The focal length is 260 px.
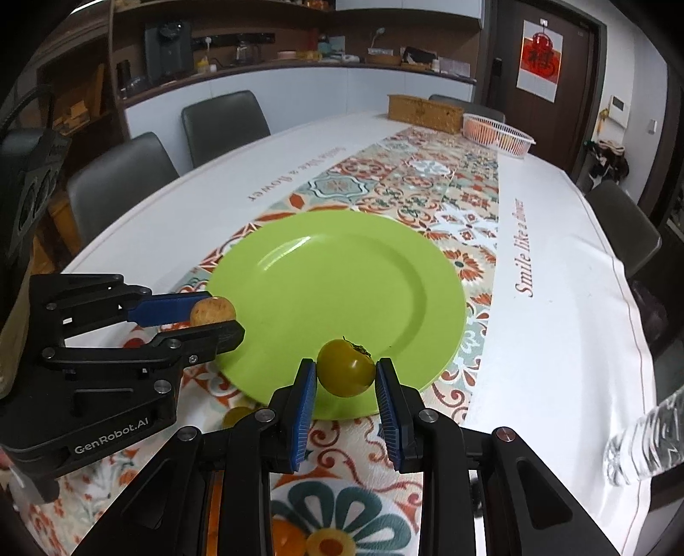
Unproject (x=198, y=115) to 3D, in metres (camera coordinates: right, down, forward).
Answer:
(-0.561, -0.680, 0.714)

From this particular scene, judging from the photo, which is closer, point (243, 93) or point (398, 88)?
point (243, 93)

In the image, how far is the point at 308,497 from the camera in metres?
0.12

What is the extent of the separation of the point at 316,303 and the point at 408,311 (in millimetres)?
76

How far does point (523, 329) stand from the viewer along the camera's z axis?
207mm

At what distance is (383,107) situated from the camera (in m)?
1.52

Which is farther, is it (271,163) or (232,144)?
(232,144)

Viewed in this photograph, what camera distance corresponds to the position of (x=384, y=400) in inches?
3.62

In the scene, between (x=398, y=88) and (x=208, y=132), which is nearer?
(x=208, y=132)

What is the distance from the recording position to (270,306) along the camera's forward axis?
21.3 centimetres

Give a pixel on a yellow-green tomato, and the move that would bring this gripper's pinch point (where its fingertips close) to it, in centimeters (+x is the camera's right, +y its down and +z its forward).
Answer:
(346,368), offset (-0.1, -0.4, -1.5)

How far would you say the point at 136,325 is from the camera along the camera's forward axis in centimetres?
19.9

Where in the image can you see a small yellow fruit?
(237, 417)

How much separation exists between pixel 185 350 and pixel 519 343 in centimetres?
24.8

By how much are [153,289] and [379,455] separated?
0.881ft

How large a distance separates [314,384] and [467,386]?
0.401 ft

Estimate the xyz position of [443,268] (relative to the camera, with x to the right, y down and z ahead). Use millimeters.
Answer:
(88, -24, 226)

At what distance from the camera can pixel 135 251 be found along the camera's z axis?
277mm

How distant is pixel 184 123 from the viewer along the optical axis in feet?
2.26
